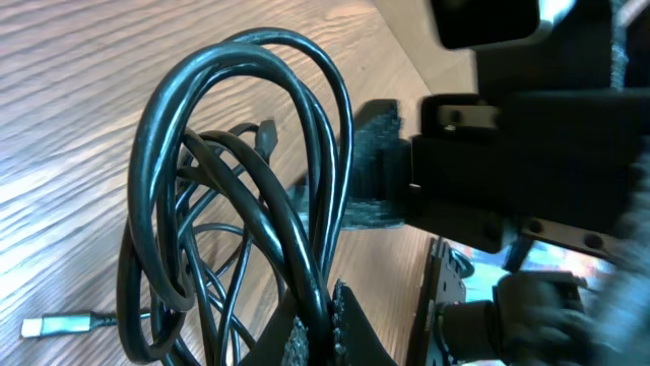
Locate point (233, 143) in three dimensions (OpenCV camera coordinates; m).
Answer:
(-0.025, -0.011, 0.087)

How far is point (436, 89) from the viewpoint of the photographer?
2.563ft

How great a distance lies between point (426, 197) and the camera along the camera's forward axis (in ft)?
0.545

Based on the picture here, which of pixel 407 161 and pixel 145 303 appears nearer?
pixel 407 161

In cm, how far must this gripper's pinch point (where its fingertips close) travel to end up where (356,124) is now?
8.4

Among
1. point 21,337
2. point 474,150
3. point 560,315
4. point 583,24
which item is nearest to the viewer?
point 583,24

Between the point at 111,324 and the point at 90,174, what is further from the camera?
the point at 90,174

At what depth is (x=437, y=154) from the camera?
0.155m

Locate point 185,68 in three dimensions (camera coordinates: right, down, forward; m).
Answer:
(-0.033, -0.027, 0.078)

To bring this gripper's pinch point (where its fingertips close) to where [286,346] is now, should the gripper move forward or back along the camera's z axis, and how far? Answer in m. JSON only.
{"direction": "back", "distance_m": 0.035}

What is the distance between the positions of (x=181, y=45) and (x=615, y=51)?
31.2 centimetres

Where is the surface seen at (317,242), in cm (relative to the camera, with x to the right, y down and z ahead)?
(-0.2, 1.7, 9.4)

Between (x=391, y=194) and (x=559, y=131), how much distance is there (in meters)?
0.073

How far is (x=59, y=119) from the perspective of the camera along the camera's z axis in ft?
0.687

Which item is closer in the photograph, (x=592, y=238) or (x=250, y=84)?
(x=592, y=238)

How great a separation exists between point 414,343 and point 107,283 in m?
0.322

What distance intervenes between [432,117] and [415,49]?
26.01 inches

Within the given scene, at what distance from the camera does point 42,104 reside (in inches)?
8.09

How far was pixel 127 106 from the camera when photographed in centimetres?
24.4

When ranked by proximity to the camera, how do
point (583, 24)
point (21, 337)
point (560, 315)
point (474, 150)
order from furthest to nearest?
point (560, 315) > point (21, 337) > point (474, 150) > point (583, 24)

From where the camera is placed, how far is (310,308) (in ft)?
0.249

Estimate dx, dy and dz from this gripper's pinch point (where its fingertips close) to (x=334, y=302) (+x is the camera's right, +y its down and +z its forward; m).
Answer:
(0.003, -0.005, -0.016)

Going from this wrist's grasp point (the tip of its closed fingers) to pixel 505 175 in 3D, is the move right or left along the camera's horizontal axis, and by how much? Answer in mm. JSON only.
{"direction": "right", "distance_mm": 72}

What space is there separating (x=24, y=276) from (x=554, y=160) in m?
0.252

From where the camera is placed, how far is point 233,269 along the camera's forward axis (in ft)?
0.848

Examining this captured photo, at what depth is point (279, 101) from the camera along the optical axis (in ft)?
1.225

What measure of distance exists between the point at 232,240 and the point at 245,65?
201 millimetres
